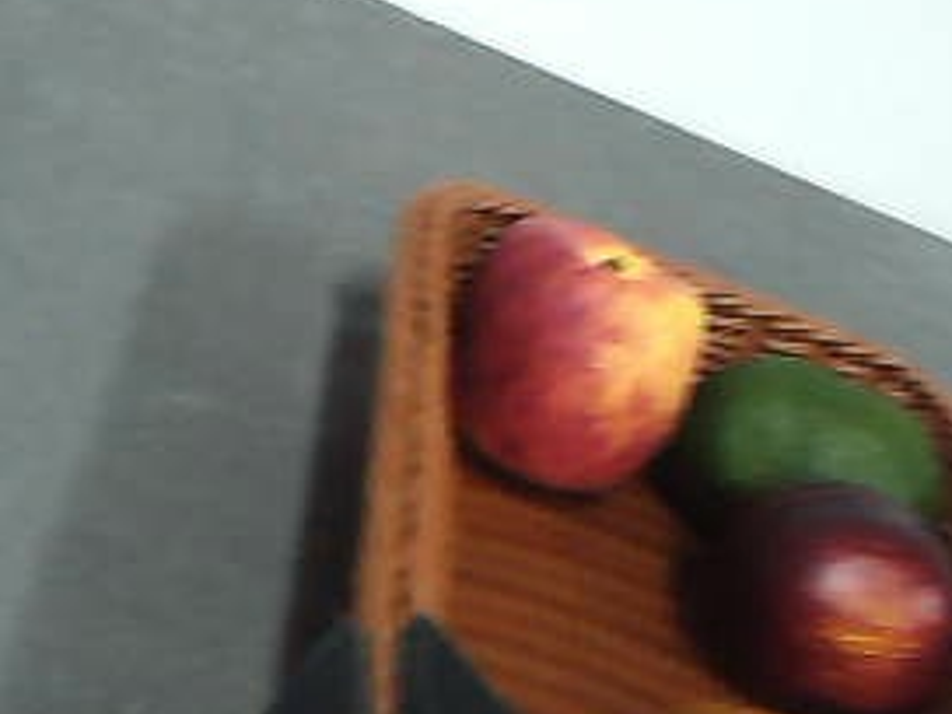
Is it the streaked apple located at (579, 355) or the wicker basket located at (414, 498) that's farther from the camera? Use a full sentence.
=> Between the streaked apple located at (579, 355) and the wicker basket located at (414, 498), the greater distance from the camera belongs to the streaked apple.
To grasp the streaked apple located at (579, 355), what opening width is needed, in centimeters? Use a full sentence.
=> To fit around the streaked apple located at (579, 355), the fingers should spread 6.8 cm.
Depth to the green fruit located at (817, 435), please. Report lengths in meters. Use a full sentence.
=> The camera is separated from the green fruit located at (817, 435) by 0.453 m.
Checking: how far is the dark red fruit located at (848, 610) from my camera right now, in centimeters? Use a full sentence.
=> Looking through the camera, the dark red fruit located at (848, 610) is about 39.4 cm away.
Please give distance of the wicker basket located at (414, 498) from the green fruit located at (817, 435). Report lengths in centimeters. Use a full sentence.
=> Measured point to point, the wicker basket located at (414, 498) and the green fruit located at (817, 435) are 15.5 cm apart.
